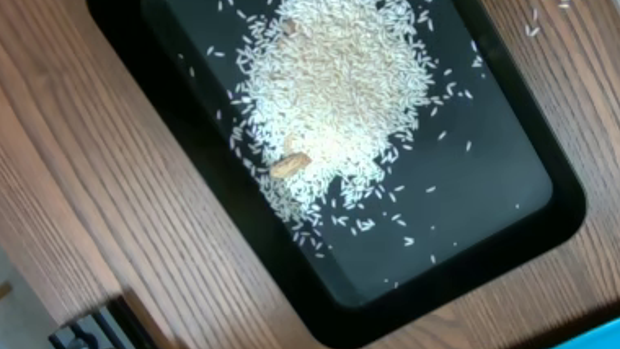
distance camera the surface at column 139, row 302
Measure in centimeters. about 40.1 cm
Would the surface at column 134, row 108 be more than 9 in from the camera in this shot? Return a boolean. true
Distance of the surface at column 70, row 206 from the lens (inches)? about 15.5 in
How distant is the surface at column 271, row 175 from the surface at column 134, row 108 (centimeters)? about 9.9 cm
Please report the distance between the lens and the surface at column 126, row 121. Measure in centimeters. about 37.2 cm
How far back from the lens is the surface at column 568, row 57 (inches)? about 12.0 in
